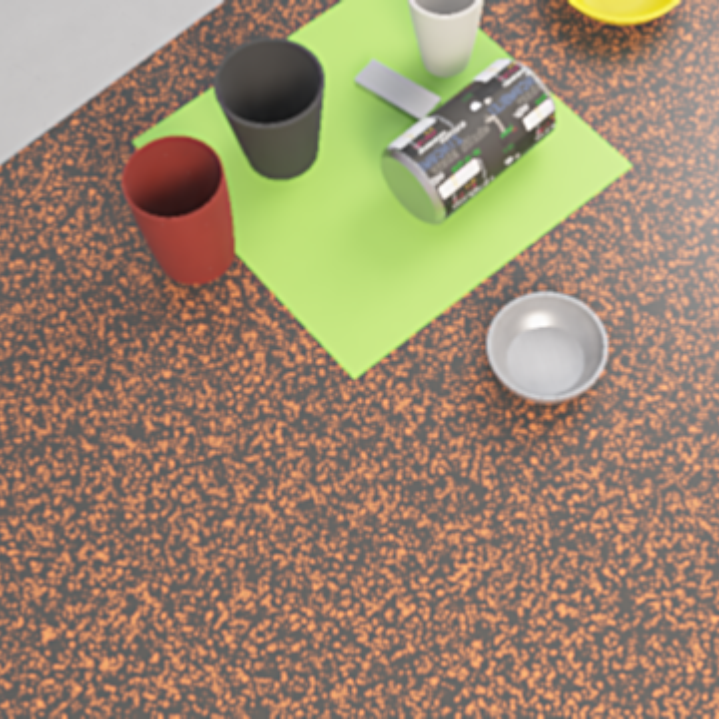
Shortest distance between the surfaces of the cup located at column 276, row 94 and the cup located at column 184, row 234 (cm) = 3.2
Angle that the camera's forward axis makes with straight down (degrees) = 27
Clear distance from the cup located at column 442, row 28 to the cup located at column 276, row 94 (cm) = 8.2
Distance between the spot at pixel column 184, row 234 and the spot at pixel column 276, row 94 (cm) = 16.3
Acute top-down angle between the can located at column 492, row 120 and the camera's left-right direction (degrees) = 42
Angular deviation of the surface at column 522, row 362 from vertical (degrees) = 90
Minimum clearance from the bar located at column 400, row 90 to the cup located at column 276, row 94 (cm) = 5.0
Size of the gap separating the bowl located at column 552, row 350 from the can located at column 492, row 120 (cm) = 8.2
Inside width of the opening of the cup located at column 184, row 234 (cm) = 6.5
